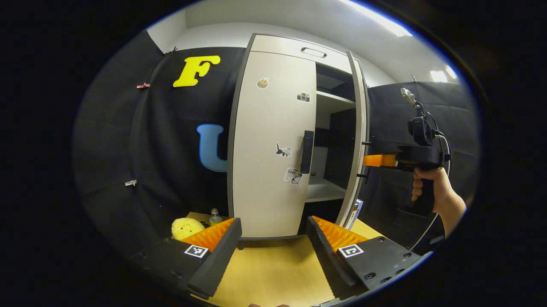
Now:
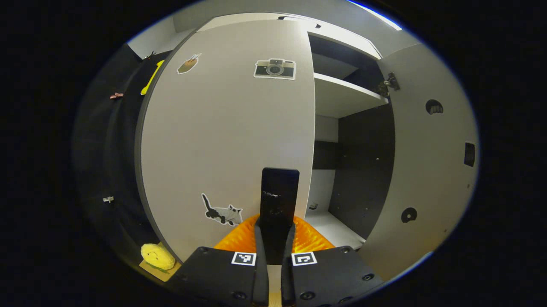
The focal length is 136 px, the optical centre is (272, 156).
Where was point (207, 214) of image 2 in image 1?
[276, 153]
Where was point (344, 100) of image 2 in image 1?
[334, 104]
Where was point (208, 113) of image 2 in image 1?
[280, 110]
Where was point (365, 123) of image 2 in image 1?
[346, 118]
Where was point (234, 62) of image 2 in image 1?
[288, 88]
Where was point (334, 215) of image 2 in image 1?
[328, 180]
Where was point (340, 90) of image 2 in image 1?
[331, 100]
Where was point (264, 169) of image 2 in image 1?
[306, 131]
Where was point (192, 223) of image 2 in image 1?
[265, 160]
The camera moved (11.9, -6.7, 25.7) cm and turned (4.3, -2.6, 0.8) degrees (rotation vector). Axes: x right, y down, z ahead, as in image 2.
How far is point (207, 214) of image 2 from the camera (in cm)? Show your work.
In image 1: (276, 153)
Lens distortion: too large to triangulate
Depth by eye ≈ 15.6 cm
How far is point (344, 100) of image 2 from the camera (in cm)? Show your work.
In image 1: (334, 104)
Lens distortion: too large to triangulate
Depth by eye ≈ 30.1 cm
